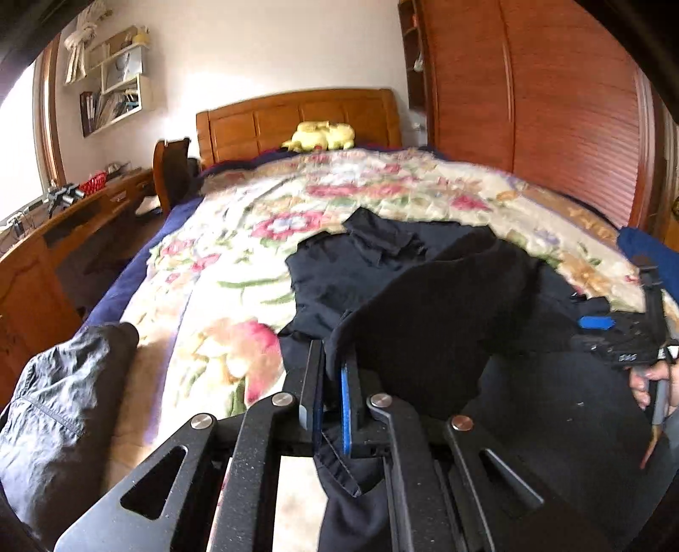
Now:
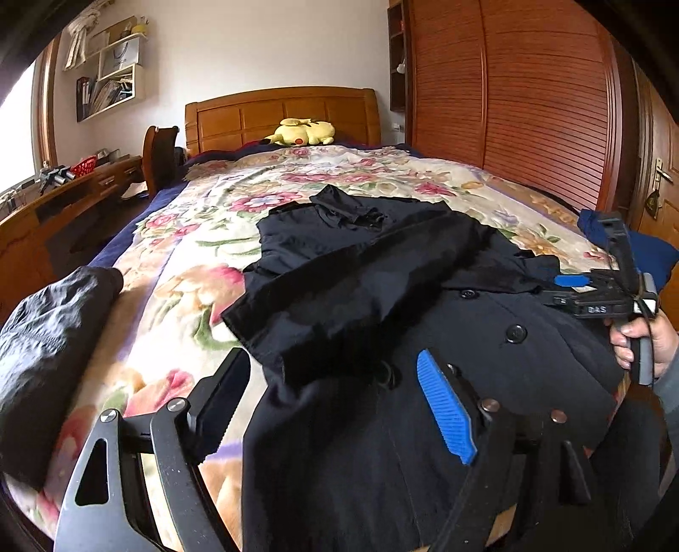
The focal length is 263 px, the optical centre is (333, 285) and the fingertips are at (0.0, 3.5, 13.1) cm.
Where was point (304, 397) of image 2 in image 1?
[376, 522]
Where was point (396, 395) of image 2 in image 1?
[453, 483]
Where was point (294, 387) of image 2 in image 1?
[362, 506]
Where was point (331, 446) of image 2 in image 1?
out of view
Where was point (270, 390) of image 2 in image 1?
[333, 507]
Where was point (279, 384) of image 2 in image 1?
[341, 503]
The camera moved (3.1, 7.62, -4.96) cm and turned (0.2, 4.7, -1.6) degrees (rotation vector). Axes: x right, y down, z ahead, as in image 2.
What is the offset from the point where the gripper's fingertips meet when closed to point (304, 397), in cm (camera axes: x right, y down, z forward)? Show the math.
Match in image 1: (376, 522)
Lens distortion: too large to triangulate
Depth ~ 17.1 cm
Right of the camera ~ -2.0 cm
Down from the camera ~ 7.8 cm
Offset = (right, down, depth) - fingertips = (-2.0, 7.8, 17.1) - (0.0, 3.5, 13.1) = (-2.0, 4.3, 4.0) cm
Between the fingers? no
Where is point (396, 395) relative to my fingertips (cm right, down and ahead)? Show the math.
Match in image 1: (453, 483)
Lens distortion: too large to triangulate
Depth ~ 18.6 cm
Right of the camera ~ 4.9 cm
Down from the camera ~ 8.5 cm
Offset = (right, down, depth) - fingertips = (4.9, 8.5, 18.6) - (0.0, 3.5, 13.1) = (4.9, 5.0, 5.5) cm
Between the fingers? no
